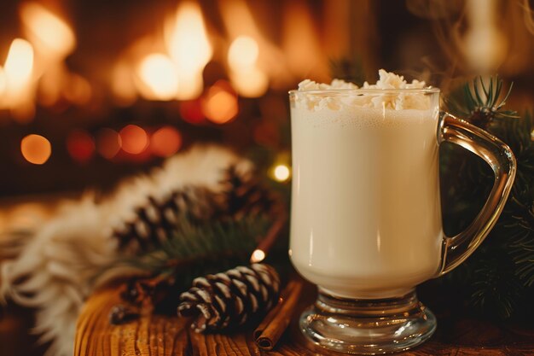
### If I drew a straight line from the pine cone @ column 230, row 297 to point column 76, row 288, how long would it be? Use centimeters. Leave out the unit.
14.9

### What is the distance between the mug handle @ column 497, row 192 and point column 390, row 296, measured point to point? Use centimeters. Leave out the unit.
8.0

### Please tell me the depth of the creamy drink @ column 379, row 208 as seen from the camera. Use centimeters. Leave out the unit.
43.7

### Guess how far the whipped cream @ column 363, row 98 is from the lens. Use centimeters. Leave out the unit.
43.0

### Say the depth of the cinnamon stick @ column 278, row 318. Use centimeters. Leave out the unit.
46.9

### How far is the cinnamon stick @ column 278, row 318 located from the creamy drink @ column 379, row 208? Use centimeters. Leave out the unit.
8.7

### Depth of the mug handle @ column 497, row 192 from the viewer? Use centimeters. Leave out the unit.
44.1

